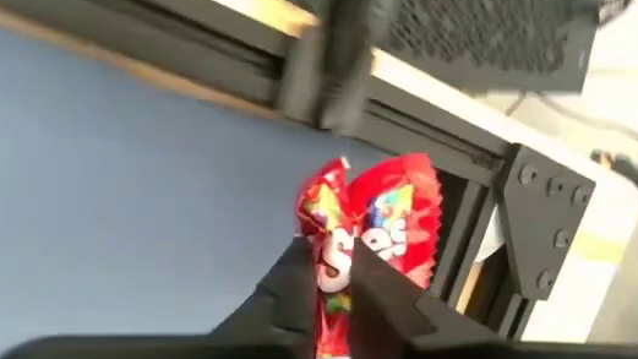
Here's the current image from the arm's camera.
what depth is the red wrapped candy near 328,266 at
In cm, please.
Approximately 9.6 centimetres
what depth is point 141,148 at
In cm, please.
Approximately 11.3 centimetres
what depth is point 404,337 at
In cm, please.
Approximately 6.5 centimetres
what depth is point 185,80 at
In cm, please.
Approximately 10.3 centimetres
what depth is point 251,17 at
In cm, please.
Approximately 10.5 centimetres
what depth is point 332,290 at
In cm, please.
Approximately 9.6 centimetres
